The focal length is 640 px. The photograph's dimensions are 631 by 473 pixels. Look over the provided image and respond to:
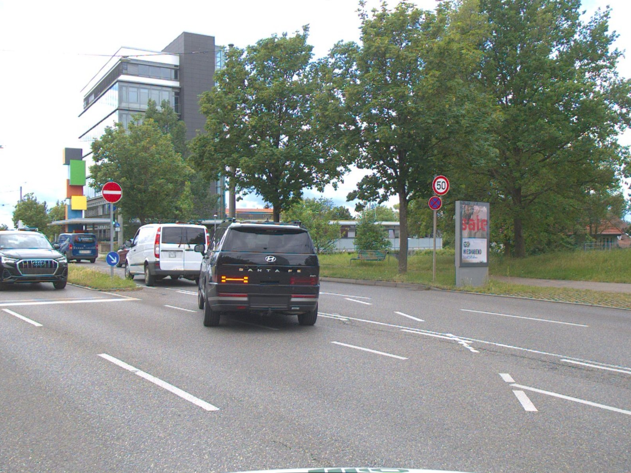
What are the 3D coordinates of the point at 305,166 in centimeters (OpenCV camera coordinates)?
(-46, -309, 2968)

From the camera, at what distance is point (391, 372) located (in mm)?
7093

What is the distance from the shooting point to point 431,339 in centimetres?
973

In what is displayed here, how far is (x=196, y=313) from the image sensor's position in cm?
1267

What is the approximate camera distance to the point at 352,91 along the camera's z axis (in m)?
20.8

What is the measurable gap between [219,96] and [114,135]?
1757cm

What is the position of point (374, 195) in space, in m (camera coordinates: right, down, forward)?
(2.24, -1.49, 24.17)

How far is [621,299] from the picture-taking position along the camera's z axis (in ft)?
52.7

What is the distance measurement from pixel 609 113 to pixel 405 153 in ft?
30.6

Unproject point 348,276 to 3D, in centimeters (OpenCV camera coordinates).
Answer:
(122, 140, 2313)

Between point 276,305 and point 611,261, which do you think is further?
point 611,261

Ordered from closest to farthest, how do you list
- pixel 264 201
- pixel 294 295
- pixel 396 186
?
pixel 294 295 < pixel 396 186 < pixel 264 201

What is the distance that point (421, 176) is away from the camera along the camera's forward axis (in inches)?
858

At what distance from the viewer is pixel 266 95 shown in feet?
81.7

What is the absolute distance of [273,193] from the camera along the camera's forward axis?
27620 millimetres

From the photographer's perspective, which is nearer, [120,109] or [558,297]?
[558,297]

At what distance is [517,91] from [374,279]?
1012cm

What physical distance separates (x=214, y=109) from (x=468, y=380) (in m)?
22.1

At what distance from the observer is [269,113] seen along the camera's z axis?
26758mm

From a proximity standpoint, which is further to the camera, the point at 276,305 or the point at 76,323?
the point at 76,323

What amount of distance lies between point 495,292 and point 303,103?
12388 millimetres

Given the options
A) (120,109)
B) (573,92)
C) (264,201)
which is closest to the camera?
(573,92)

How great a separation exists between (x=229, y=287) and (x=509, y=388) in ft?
14.7
